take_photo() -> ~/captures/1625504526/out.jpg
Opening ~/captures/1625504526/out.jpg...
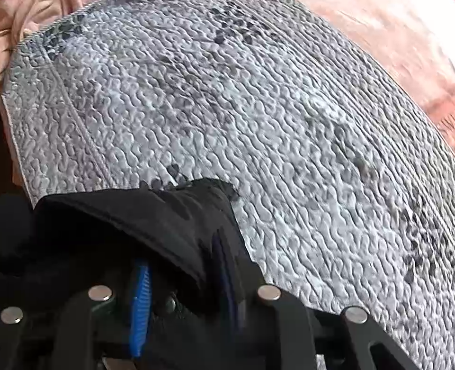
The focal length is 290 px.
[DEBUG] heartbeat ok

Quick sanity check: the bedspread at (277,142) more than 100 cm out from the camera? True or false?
False
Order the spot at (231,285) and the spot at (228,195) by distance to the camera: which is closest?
The spot at (231,285)
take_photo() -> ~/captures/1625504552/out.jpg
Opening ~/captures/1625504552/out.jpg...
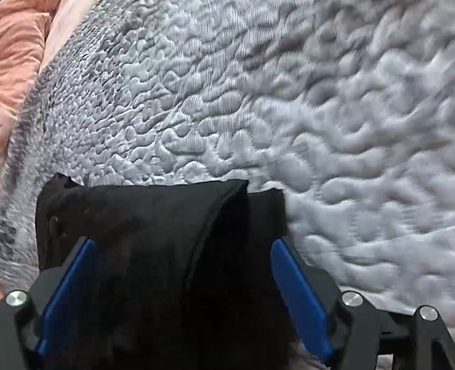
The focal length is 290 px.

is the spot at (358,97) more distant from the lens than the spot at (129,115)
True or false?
False
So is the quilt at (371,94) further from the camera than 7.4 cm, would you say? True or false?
True
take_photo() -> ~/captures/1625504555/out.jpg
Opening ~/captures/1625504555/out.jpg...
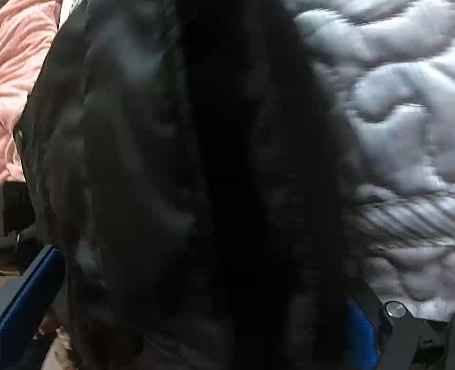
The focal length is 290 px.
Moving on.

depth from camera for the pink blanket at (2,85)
About 82.3 cm
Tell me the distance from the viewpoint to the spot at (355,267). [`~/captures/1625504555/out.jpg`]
About 8.8 cm
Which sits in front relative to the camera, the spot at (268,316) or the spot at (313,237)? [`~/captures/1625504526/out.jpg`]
The spot at (268,316)
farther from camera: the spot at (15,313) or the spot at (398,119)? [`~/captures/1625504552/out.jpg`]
The spot at (398,119)
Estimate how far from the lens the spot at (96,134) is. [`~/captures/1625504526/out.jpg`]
About 50.5 cm
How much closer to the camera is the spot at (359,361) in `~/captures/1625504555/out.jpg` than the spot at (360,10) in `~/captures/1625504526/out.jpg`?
60.7 cm
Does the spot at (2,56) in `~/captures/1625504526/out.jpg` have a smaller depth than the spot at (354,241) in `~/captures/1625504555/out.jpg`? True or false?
False
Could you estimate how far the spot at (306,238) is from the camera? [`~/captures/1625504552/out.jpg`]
About 16.9 cm
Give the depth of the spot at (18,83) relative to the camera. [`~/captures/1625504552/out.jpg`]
About 82.2 cm
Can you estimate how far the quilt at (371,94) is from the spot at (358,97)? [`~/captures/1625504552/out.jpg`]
About 0.9 cm
